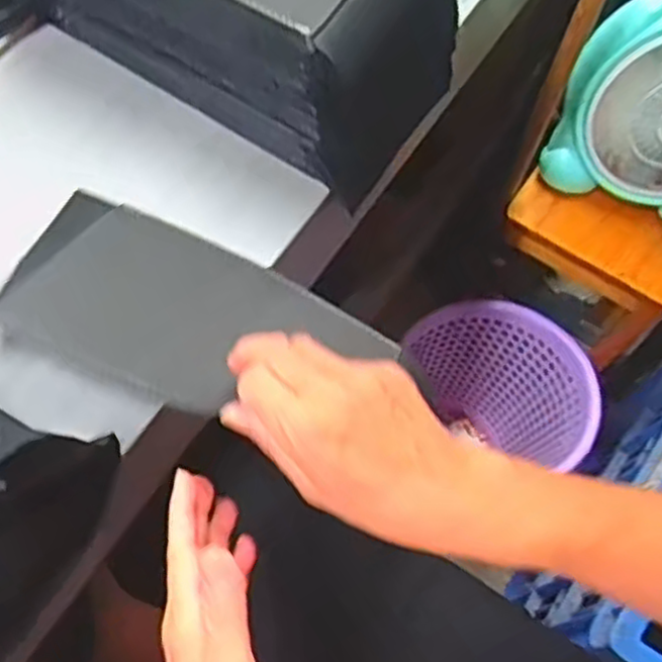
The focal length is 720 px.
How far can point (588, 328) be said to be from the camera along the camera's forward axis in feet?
4.590

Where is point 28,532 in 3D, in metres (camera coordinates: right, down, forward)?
(-0.172, 0.115, 0.372)

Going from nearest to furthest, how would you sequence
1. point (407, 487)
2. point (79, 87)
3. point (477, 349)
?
point (407, 487), point (79, 87), point (477, 349)

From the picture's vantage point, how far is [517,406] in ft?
3.790

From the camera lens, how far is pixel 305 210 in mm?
538

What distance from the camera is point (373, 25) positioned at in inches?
19.08

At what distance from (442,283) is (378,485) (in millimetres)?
1002

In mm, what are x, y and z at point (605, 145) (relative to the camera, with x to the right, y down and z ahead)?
(299, -192, 949)

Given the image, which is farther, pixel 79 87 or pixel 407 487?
pixel 79 87

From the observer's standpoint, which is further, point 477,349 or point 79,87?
point 477,349

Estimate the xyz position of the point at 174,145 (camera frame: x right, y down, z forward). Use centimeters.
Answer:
(-11.9, -12.8, 55.0)

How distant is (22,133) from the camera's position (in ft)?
1.743

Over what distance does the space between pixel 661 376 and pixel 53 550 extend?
1059mm

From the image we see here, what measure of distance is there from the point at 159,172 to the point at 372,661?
0.385 m

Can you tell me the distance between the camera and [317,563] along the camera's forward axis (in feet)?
1.666

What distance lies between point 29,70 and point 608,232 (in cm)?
66.9

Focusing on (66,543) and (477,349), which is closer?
(66,543)

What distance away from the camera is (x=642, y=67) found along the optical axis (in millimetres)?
864

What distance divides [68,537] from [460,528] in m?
0.217

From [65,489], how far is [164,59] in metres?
0.313

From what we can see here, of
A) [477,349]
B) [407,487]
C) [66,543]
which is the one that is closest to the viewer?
[407,487]

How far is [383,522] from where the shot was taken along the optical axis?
0.343 meters

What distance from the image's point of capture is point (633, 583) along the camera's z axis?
0.385 m
